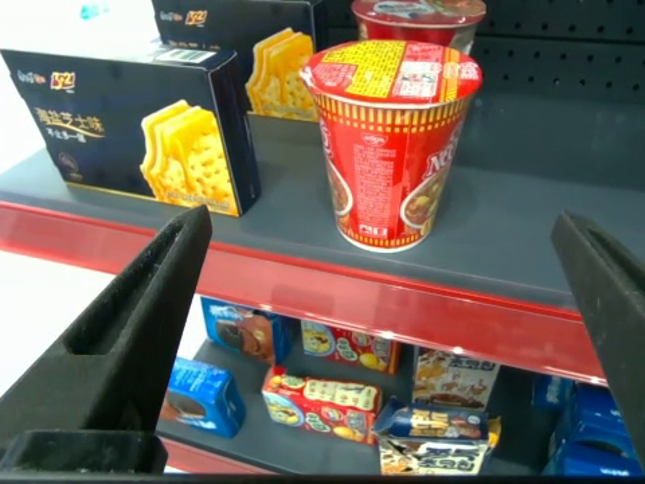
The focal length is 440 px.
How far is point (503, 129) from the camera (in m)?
0.381
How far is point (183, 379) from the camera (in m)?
0.536
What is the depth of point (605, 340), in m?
0.099
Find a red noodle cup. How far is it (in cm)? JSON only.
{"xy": [393, 88], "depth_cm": 20.6}
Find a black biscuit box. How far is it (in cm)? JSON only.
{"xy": [139, 114], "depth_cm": 26.4}
